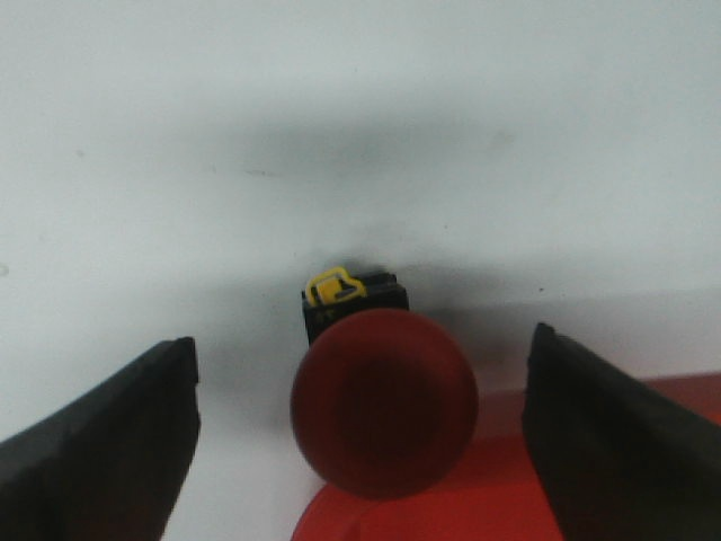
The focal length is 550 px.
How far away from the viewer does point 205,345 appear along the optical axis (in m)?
0.18

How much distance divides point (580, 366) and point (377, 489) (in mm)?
48

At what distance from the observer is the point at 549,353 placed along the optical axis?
4.10 inches

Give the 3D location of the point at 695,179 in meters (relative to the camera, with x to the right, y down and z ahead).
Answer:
(0.119, -0.023, 0.198)

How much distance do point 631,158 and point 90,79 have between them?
0.18m

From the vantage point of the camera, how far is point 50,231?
175mm

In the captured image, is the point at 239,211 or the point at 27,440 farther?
the point at 239,211

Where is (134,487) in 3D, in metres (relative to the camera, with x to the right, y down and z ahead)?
(-0.035, 0.038, 0.087)

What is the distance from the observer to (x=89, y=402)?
81 mm

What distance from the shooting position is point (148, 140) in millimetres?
177

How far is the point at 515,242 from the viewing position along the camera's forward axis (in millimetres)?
192

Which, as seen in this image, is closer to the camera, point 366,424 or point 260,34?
point 366,424

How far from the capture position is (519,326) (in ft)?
0.63

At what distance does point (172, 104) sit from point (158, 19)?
0.086 feet

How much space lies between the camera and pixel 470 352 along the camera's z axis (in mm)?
190

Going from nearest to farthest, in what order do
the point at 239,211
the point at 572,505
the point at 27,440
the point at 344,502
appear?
1. the point at 27,440
2. the point at 572,505
3. the point at 344,502
4. the point at 239,211

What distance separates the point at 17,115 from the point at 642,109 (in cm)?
20.6

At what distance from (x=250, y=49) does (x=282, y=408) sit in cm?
11.9

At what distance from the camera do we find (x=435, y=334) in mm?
114

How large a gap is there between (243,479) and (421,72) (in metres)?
0.15

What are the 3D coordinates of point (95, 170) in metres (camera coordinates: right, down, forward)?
(-0.084, -0.024, 0.175)

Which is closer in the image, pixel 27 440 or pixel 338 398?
pixel 27 440

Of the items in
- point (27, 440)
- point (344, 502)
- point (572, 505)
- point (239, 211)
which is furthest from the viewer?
point (239, 211)
